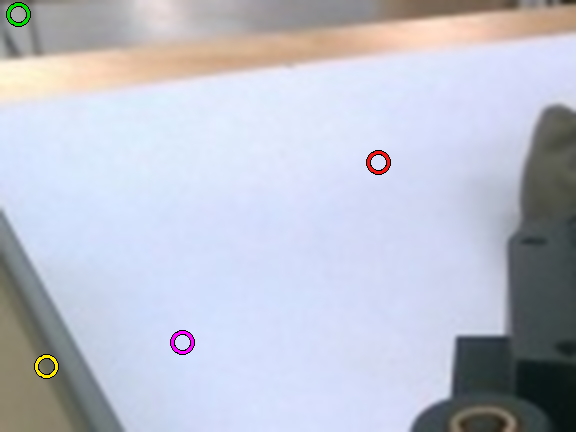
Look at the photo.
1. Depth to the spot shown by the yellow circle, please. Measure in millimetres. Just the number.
171
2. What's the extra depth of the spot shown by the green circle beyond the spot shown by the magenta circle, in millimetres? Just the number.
1284
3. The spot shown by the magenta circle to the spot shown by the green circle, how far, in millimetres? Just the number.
1394
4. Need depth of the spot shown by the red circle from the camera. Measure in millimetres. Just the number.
429
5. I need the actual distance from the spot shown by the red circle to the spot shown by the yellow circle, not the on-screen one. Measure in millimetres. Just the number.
277
